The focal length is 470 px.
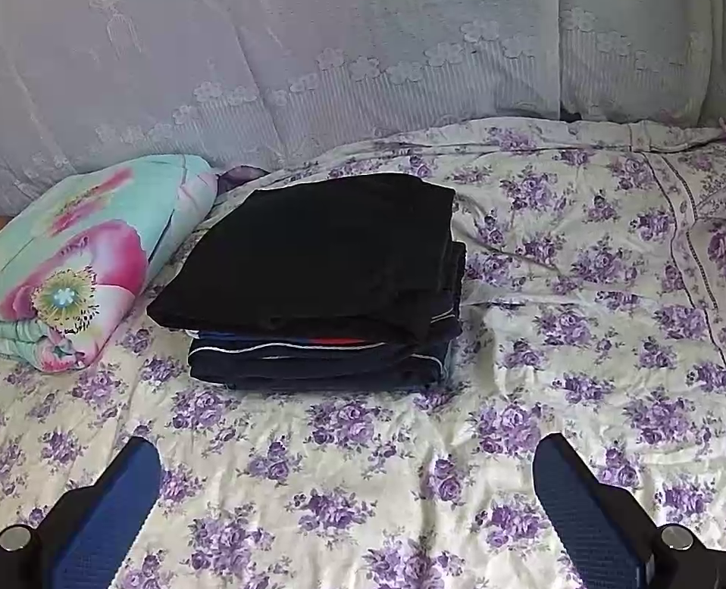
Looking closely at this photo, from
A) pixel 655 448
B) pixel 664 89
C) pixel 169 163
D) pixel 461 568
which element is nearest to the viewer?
pixel 461 568

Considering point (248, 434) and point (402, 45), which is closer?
point (248, 434)

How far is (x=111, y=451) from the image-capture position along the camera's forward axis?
425 millimetres

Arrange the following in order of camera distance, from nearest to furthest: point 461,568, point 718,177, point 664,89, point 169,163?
point 461,568 → point 718,177 → point 664,89 → point 169,163

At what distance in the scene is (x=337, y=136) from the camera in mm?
707

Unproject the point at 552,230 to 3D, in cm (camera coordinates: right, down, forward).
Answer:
(24.3, -8.3, 56.2)

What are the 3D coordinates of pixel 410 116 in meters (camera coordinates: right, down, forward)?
(0.070, -0.261, 0.648)

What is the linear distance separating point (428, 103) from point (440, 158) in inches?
3.35

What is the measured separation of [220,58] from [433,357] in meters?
0.578

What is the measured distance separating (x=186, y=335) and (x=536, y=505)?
449mm

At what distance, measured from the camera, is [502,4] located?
514mm

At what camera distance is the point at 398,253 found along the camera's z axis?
15.66 inches

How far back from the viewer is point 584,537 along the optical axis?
82mm

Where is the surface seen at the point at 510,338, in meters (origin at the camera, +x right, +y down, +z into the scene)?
(0.161, 0.047, 0.490)

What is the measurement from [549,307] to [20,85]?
3.331 feet

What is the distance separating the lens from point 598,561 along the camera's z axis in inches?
2.94

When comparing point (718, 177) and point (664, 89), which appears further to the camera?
point (664, 89)

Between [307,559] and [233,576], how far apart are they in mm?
63

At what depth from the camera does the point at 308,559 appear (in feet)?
1.059

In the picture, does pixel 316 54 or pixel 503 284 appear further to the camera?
pixel 316 54

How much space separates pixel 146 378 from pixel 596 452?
1.601ft

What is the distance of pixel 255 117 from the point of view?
72.5 cm

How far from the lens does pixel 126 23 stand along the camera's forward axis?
61.8cm
